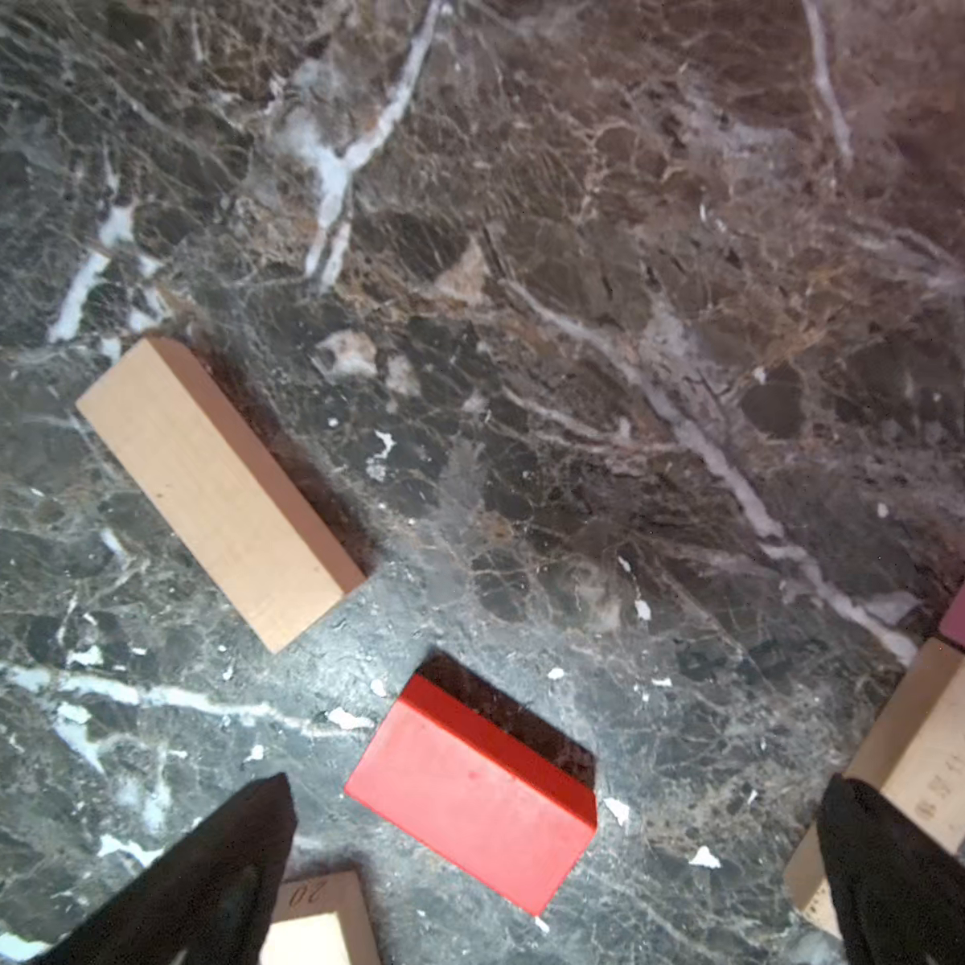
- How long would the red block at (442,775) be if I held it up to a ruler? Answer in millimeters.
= 59
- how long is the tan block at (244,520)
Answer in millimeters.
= 75
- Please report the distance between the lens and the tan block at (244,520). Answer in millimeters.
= 133
